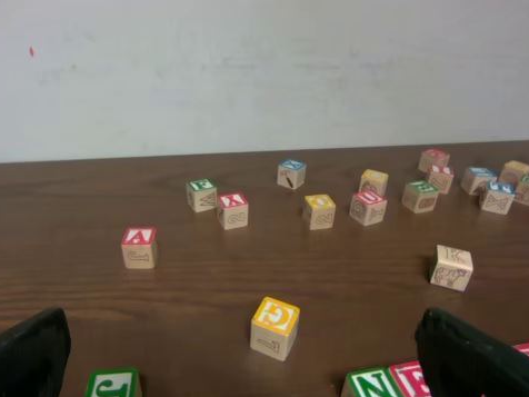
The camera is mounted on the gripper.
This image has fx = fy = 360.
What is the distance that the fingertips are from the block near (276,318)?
19.2 cm.
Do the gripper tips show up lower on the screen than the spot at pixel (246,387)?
No.
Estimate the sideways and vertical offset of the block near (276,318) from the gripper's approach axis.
2.8 cm right, then 13.0 cm down.
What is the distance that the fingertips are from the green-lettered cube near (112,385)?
17.5 cm.
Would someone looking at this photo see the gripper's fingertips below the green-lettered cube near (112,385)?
No.
